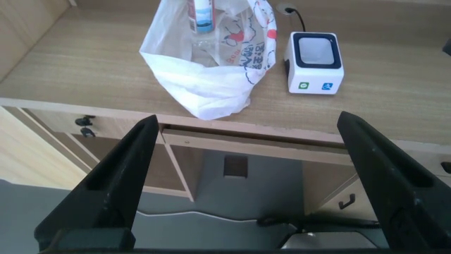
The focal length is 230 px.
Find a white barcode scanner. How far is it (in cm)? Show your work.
Pixel: (313, 64)
Endpoints: (313, 93), (315, 32)
Size in pixels = √((315 − 313)² + (93 − 32)²) = 61 px
Physical size ≈ 12.2 cm
Depth = focal length × physical size / size in pixels = 230 × 12.2 / 61 = 46.0 cm
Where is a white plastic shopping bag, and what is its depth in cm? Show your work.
Pixel: (208, 77)
Endpoints: (144, 59), (275, 59)
Size in pixels = 275 − 144 = 131 px
Physical size ≈ 22.9 cm
Depth = focal length × physical size / size in pixels = 230 × 22.9 / 131 = 40.2 cm
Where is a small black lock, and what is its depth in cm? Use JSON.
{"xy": [82, 122], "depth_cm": 47.5}
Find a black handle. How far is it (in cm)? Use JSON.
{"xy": [342, 205], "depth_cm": 78.4}
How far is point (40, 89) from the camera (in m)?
0.458
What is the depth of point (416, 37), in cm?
56.9
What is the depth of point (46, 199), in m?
1.061
